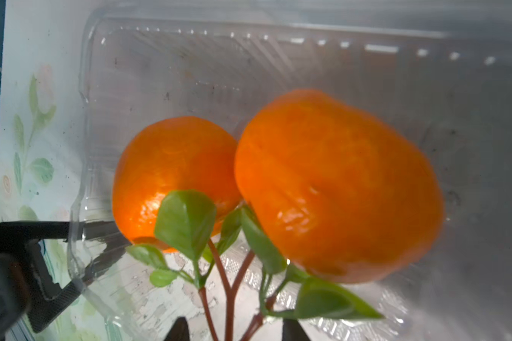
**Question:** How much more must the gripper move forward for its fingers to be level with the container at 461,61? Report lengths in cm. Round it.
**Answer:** 4 centimetres along the approach axis.

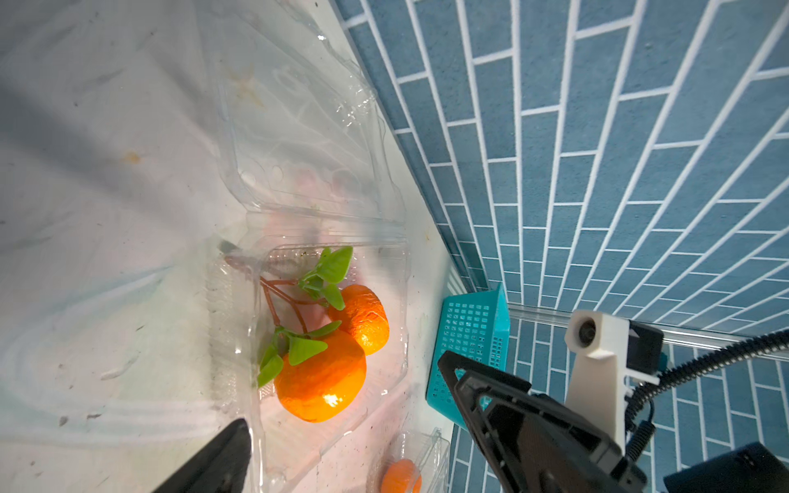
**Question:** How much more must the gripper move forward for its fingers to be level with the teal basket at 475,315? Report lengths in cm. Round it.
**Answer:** 35 centimetres along the approach axis.

